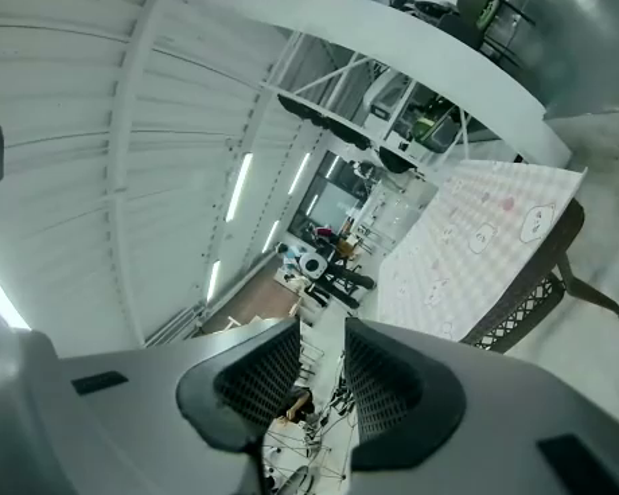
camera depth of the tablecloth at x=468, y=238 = 45 centimetres
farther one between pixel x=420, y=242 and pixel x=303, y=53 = pixel x=303, y=53
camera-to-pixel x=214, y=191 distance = 319 centimetres
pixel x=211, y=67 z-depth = 162 centimetres
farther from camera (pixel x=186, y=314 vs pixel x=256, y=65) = pixel x=186, y=314
